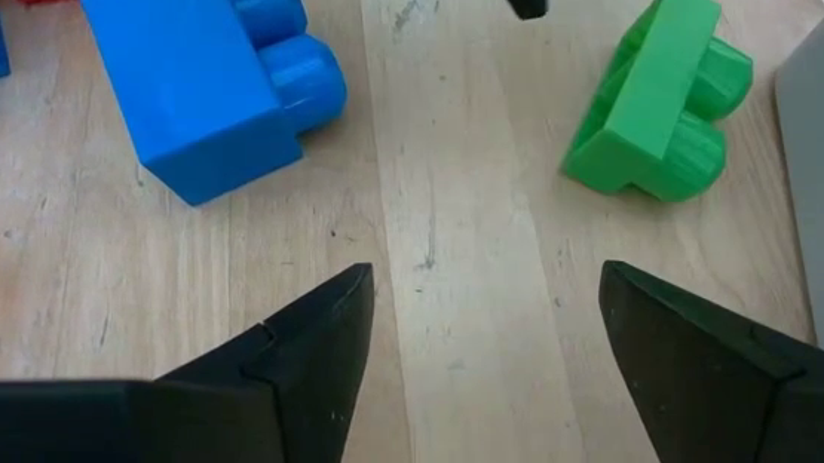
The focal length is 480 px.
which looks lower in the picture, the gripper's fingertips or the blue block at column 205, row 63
The gripper's fingertips are lower in the picture.

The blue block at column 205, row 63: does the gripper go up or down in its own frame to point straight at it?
In the gripper's own frame, pointing straight at the blue block at column 205, row 63 requires the gripper to move up.

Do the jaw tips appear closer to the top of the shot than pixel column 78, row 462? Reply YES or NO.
YES.

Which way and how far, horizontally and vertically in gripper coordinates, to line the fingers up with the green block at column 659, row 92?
Shift 5.4 centimetres to the right and 3.5 centimetres up.

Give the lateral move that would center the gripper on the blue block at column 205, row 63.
Should be 7.5 centimetres to the left.

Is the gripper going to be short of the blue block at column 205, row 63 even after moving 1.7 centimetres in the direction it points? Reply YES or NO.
YES

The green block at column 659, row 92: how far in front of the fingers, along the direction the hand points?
Roughly 4.6 centimetres.

